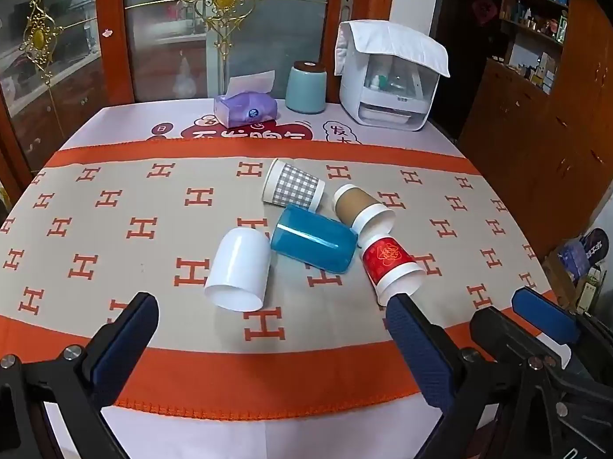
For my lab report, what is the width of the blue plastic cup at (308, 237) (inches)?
2.5in
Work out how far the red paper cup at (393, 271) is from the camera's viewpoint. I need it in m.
0.288m
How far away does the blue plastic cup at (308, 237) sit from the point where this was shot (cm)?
32.9cm
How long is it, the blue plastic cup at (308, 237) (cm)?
10.1cm
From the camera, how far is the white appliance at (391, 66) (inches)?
22.7in
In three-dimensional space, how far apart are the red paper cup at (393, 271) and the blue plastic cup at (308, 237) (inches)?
4.4in
